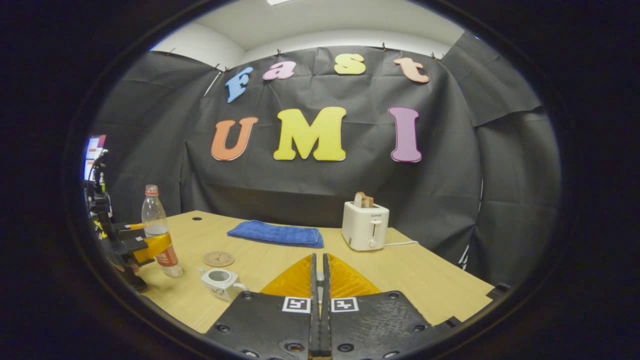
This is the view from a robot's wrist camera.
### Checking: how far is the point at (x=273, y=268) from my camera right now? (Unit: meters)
0.360 m

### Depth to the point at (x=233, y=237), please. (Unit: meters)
0.524 m

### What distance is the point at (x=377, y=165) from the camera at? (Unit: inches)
25.9 in

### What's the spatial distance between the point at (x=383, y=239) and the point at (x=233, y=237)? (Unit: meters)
0.519 m

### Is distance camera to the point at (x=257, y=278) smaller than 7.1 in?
no

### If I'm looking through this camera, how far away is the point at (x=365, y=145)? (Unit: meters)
0.659 m

